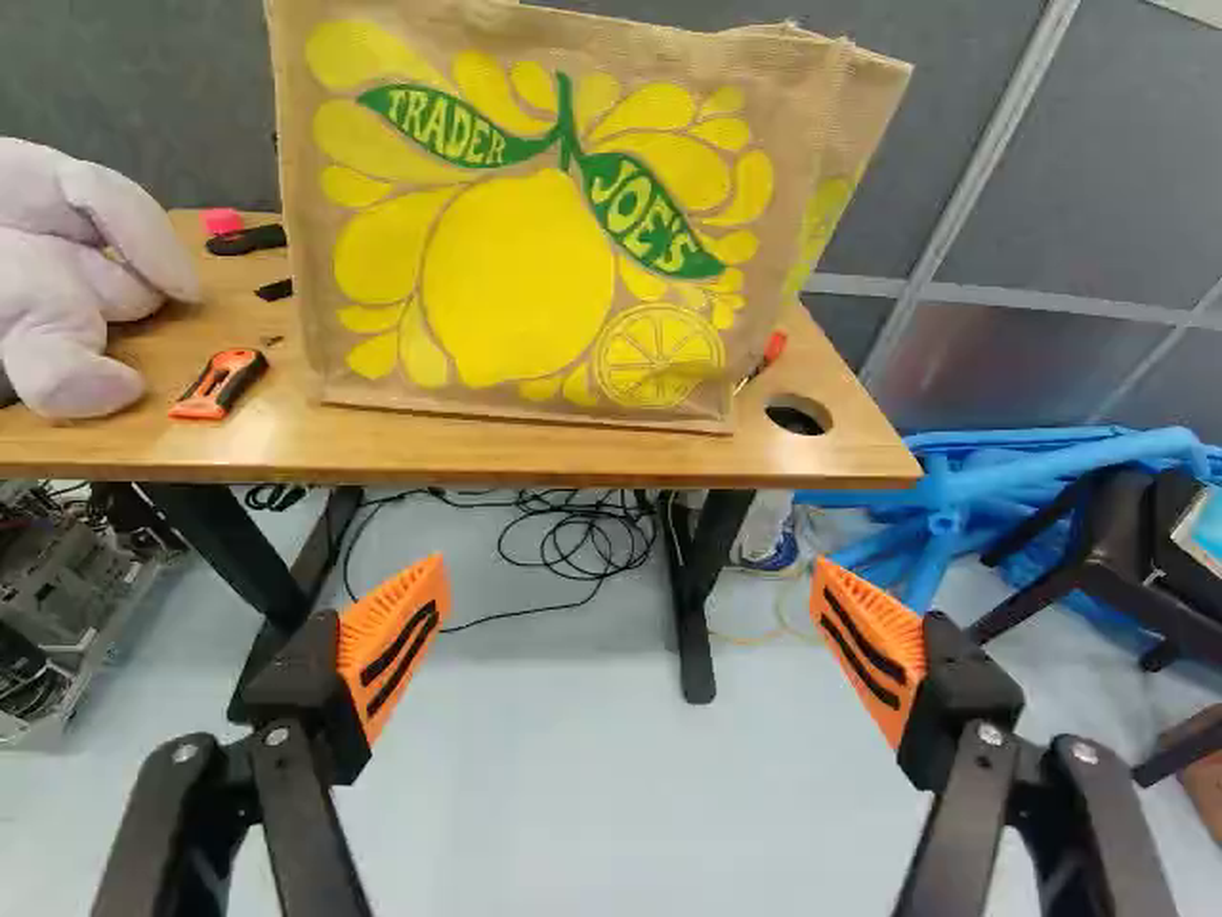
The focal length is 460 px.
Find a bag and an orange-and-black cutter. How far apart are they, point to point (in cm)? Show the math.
Bag: at (537, 232), depth: about 39.6 cm
Orange-and-black cutter: at (220, 383), depth: about 43.3 cm
Offset in the image plane: about 33.8 cm
Depth offset = 43.3 - 39.6 = 3.7 cm
Distance = sqrt(offset in the image plane^2 + depth offset^2) = sqrt(33.8^2 + 3.7^2) = 34.0 cm
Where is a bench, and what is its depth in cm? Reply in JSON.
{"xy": [573, 453], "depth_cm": 44.6}
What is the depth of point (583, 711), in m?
0.939
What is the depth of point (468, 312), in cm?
42.0
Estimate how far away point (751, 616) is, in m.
1.129
